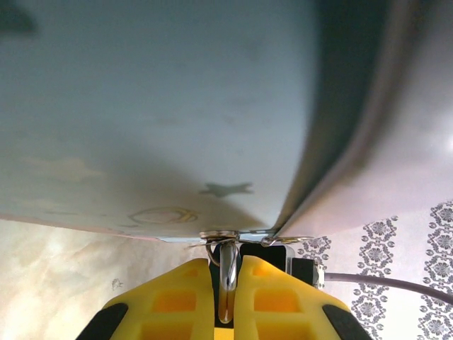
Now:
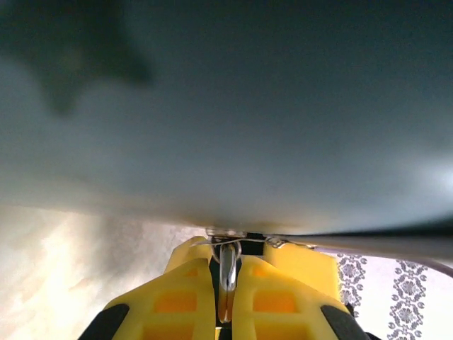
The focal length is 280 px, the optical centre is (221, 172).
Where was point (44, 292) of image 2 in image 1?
[45, 257]
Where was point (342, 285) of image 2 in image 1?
[372, 243]
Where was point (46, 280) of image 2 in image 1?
[45, 245]
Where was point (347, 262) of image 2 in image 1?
[377, 220]
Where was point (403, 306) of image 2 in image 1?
[439, 260]
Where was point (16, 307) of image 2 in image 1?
[15, 270]
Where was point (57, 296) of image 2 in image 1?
[62, 261]
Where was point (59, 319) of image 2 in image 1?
[69, 283]
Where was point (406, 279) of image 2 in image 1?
[442, 233]
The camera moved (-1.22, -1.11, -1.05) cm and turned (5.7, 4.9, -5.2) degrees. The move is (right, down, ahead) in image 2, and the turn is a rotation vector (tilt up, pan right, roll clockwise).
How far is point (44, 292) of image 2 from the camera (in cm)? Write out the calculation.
Match in image 1: (45, 257)
Lens distortion: small
With the camera's turn undone = (45, 257) rotated by (-5.7, -4.9, 5.2) degrees = (-7, 276)
Parallax in x = -7 - 44 = -51 px
Pixels from centre = -7 - 221 = -228 px
Depth = (focal length · move right - pixels from centre · move ahead) / parallax = (280 · (-1.22) - (-228) · (-1.05)) / (-51) = (-341.6 - 239.4) / (-51) = -581 / (-51) = 11.4 cm
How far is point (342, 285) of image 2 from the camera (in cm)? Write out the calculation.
Match in image 1: (372, 243)
Lens distortion: small
With the camera's turn undone = (372, 243) rotated by (-5.7, -4.9, 5.2) degrees = (339, 282)
Parallax in x = 339 - 342 = -3 px, too small to triangulate
Estimated depth ≈ 64.5 cm
